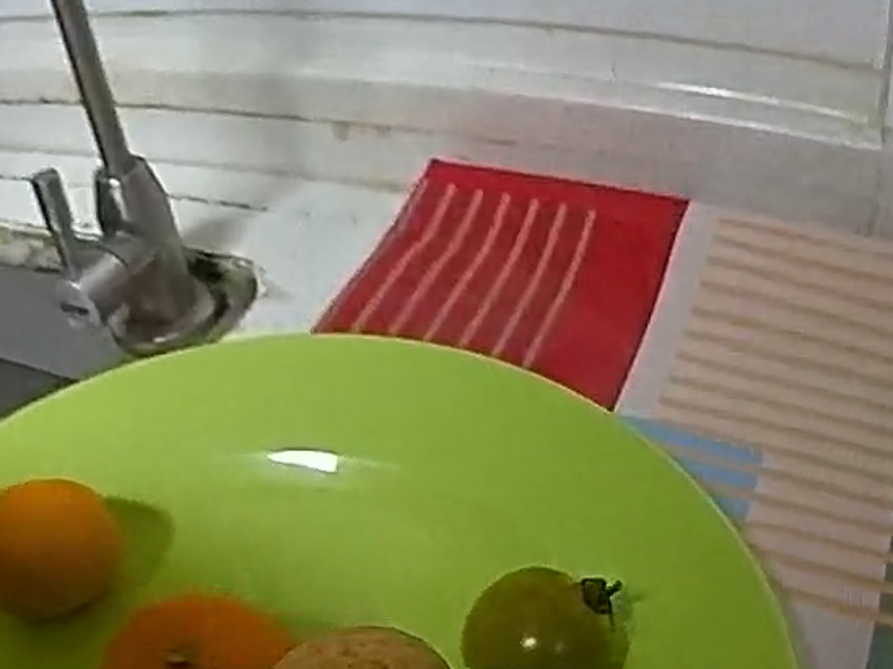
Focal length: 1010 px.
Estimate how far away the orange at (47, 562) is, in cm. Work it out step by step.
Real span ~ 3.1 cm
Endpoints: (31, 481), (58, 617)
Apparent span = sqrt((58 - 31)**2 + (617 - 481)**2) = 139 px
Depth = focal length * real span / apparent span = 1010 * 3.1 / 139 = 22.5 cm
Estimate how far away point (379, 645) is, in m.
0.117
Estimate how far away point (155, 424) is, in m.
0.251
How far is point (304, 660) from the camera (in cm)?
11.7
